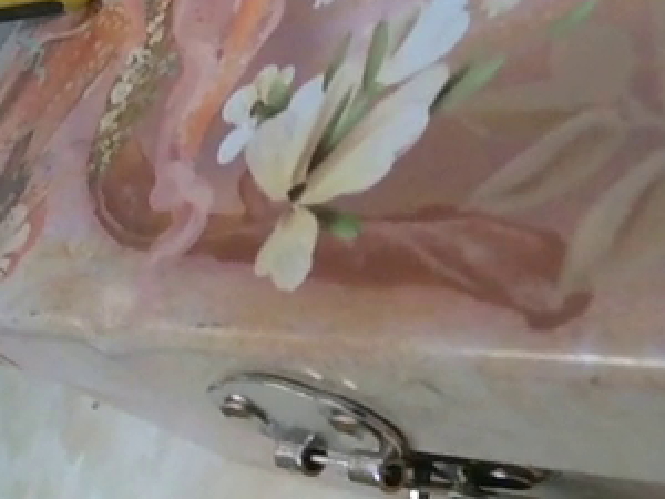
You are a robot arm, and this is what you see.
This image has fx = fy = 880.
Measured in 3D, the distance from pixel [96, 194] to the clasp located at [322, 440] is 4.9 cm.
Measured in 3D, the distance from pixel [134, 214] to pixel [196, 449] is 12.6 cm.
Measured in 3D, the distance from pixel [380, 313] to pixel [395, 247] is 0.6 cm.
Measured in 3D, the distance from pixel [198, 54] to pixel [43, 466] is 19.1 cm.
